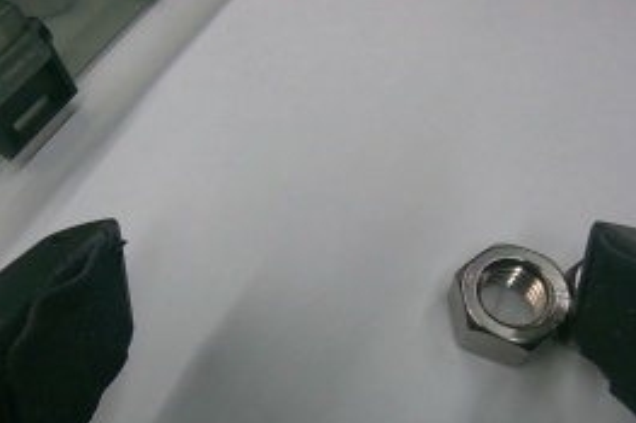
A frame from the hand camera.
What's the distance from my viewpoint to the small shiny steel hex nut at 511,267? around 11.0 cm
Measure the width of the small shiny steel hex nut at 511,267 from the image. around 2.4 cm
